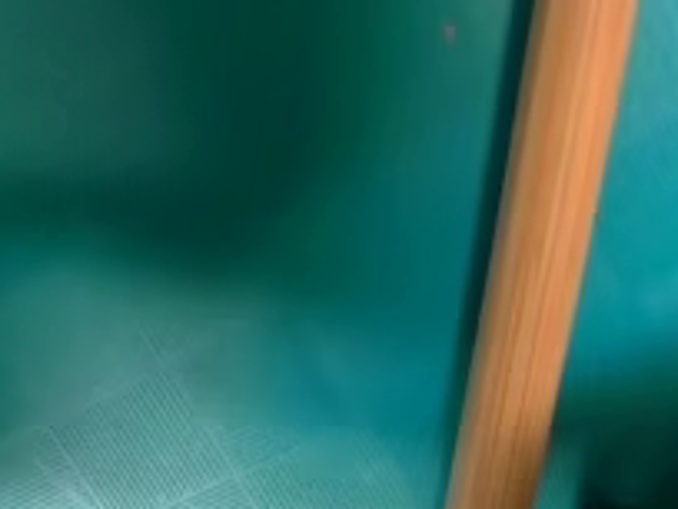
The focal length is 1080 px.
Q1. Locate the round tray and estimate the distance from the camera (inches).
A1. Not found

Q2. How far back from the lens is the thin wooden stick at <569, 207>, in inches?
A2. 3 inches

